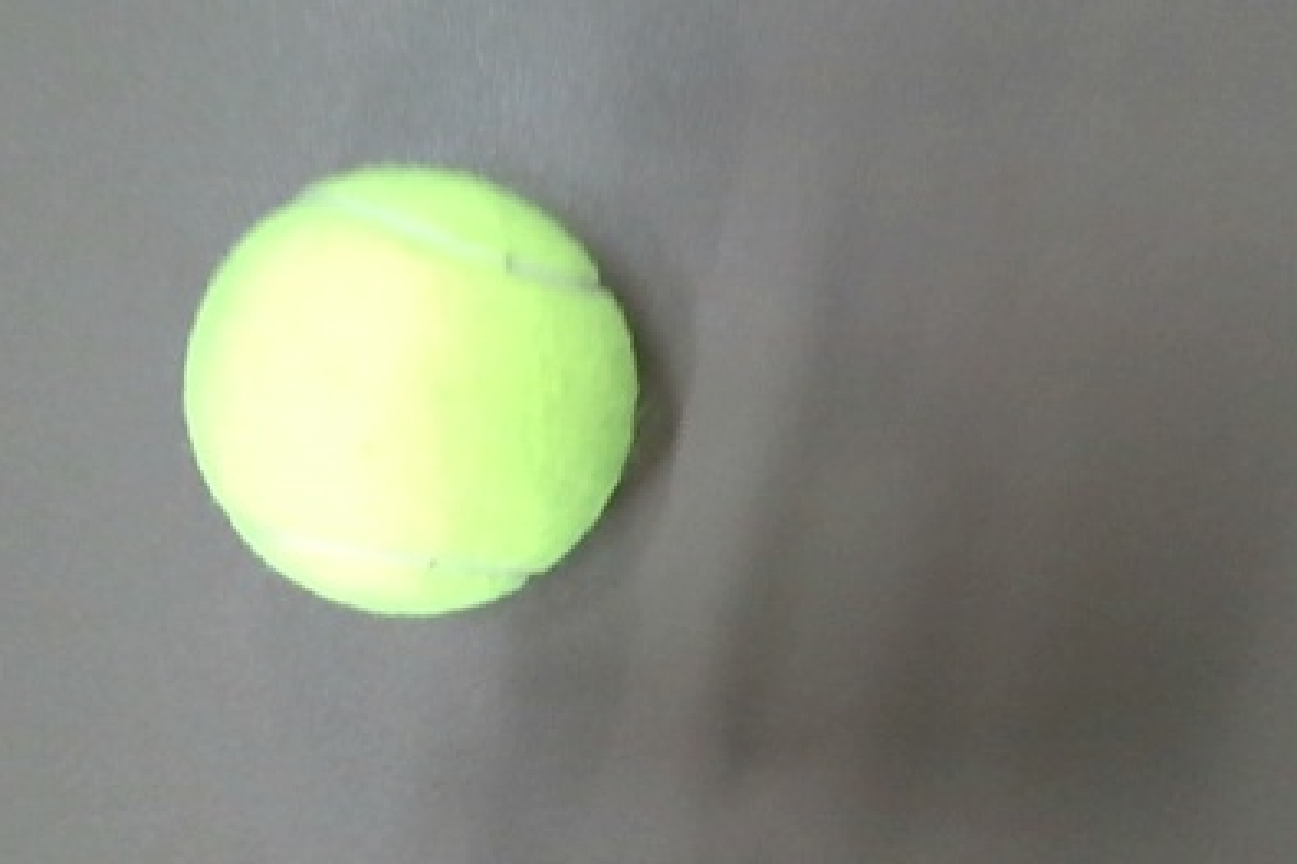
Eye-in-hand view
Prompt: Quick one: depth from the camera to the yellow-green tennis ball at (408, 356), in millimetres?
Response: 179

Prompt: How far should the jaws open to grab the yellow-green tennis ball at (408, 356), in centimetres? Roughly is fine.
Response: 7

